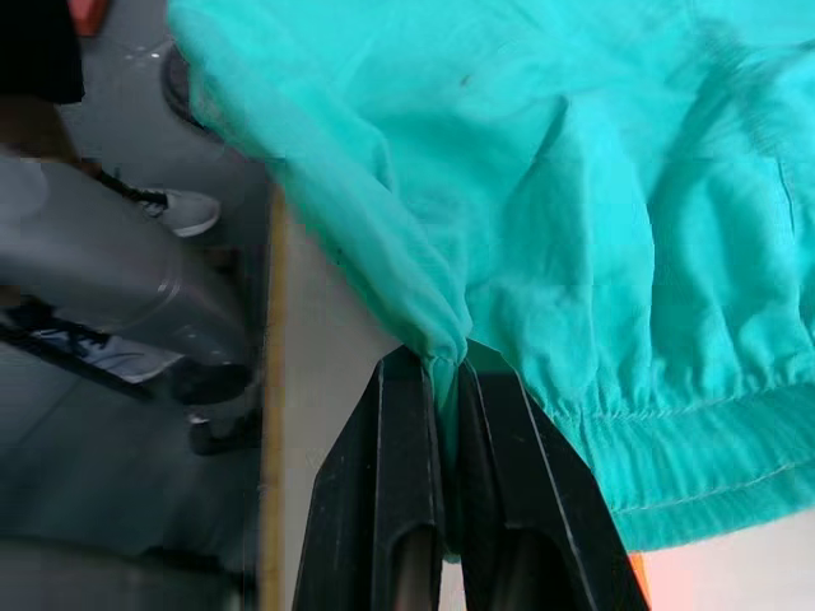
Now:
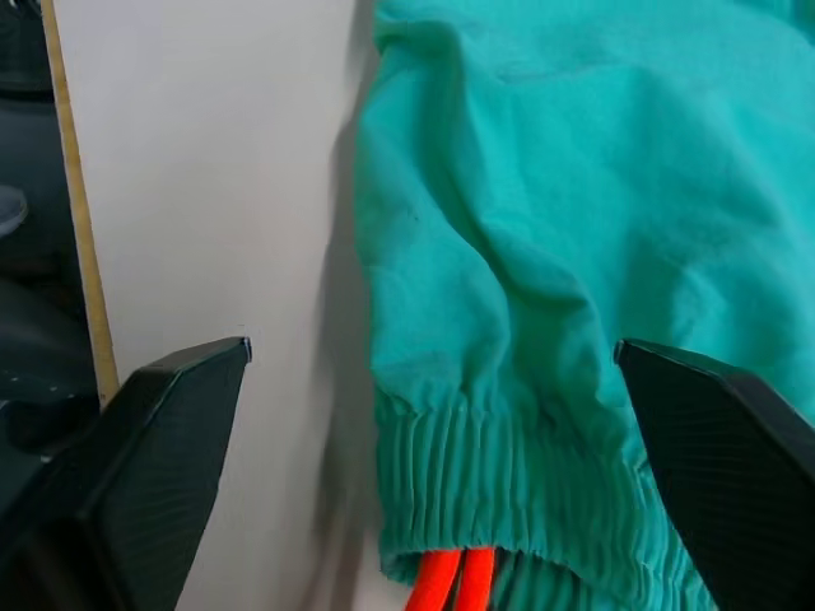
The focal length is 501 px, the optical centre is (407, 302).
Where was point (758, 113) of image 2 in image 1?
out of view
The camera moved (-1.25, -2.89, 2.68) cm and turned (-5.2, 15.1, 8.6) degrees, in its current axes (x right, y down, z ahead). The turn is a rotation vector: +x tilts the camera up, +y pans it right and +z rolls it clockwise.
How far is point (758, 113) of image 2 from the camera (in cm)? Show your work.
Same point in image 1: out of view, so can't triangulate
Depth ≈ 16.3 cm
